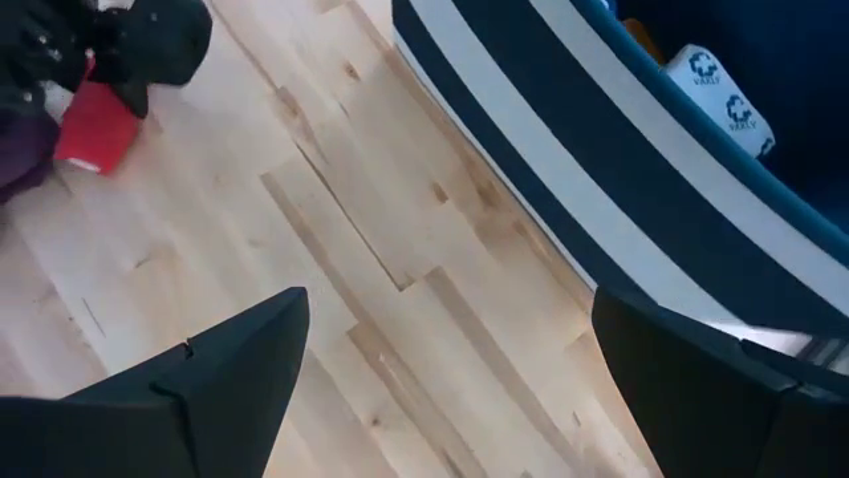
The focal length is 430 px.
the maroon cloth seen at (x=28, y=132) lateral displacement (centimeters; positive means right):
-31.2
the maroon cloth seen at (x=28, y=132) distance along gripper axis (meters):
0.238
